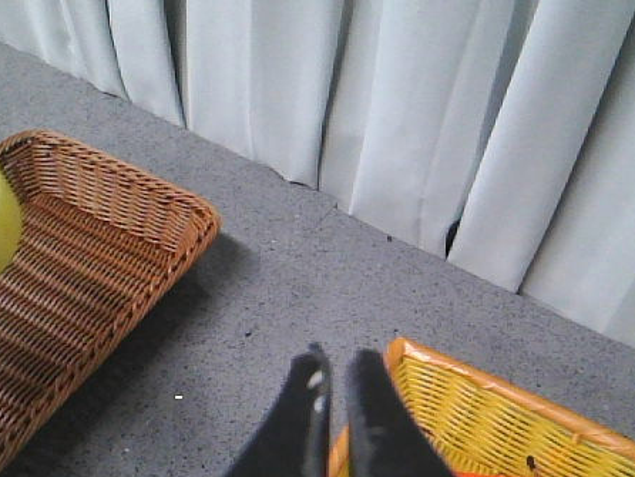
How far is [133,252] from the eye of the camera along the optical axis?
0.663 metres

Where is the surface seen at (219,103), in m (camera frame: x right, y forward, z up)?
(-0.105, 0.751, 0.146)

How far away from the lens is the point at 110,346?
1.745ft

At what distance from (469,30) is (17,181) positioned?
0.448 m

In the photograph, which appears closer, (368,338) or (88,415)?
(88,415)

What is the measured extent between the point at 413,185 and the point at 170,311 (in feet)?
0.824

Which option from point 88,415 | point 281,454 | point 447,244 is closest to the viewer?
point 281,454

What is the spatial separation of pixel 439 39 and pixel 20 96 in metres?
0.536

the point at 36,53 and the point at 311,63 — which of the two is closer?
the point at 311,63

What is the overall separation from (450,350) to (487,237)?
11.2 cm

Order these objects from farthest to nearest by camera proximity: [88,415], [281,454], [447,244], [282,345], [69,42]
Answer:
[69,42] > [447,244] > [282,345] > [88,415] > [281,454]

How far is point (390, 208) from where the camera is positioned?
0.693m

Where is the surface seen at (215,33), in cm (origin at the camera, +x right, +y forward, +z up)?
(-10.1, 68.5, 20.3)

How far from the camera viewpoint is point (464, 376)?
0.540 meters

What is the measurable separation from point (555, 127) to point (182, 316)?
0.360 metres

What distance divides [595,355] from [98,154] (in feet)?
1.646

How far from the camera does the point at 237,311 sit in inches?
25.43

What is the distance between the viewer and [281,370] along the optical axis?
60.9 cm

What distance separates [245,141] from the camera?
773 millimetres

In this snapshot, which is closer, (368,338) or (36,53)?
(368,338)

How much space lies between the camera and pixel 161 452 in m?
0.550

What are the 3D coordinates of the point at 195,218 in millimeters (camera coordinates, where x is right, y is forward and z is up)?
(-111, 636, 18)

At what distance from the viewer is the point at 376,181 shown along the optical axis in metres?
0.674
